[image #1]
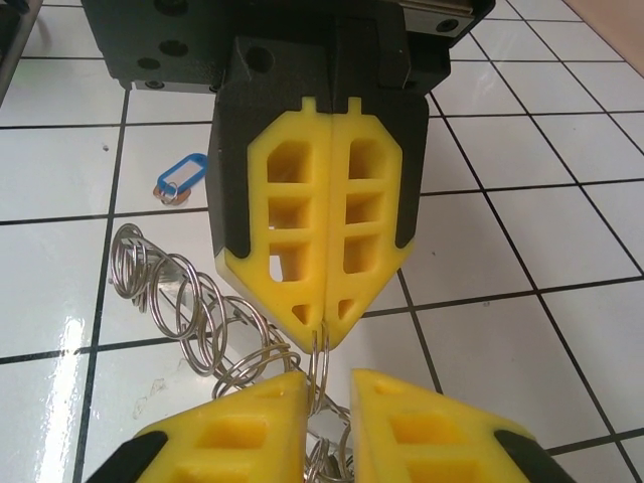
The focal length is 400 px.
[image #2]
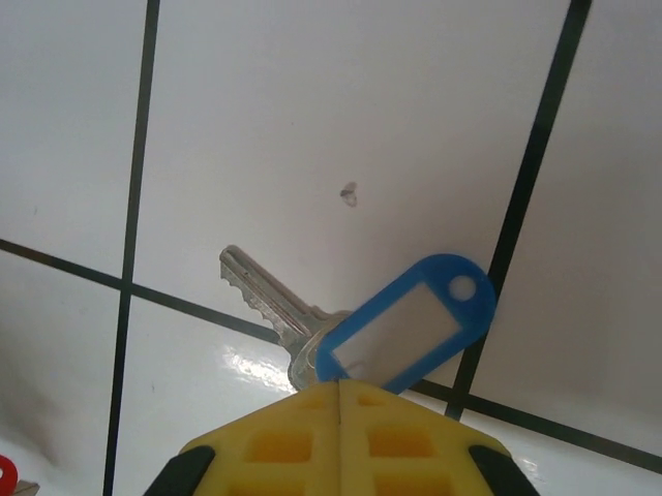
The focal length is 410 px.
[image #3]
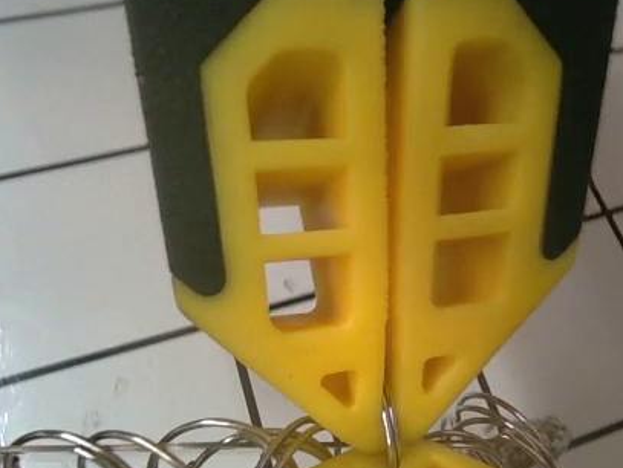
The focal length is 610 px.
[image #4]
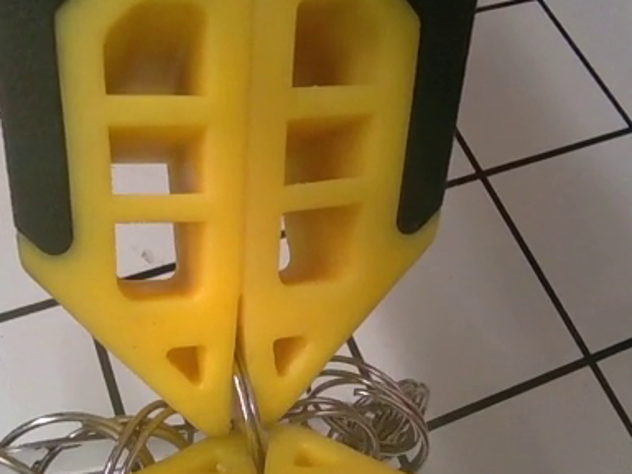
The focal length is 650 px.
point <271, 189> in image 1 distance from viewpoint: 3.6 in
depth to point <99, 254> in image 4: 2.8 in
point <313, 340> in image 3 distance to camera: 3.0 in
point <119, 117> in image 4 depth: 2.7 in
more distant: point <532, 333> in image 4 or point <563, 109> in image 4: point <563, 109> in image 4
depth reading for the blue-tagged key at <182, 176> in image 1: 12.2 in
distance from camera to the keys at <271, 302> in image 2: 4.3 in
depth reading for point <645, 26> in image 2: 3.1 in
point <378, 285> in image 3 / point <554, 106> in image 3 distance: 1.2 in
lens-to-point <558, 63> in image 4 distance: 15.1 in
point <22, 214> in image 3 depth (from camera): 11.7 in
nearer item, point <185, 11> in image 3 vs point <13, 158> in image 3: point <185, 11> in image 3
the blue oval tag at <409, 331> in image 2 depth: 4.0 in
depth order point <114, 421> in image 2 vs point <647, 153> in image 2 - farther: point <114, 421> in image 2
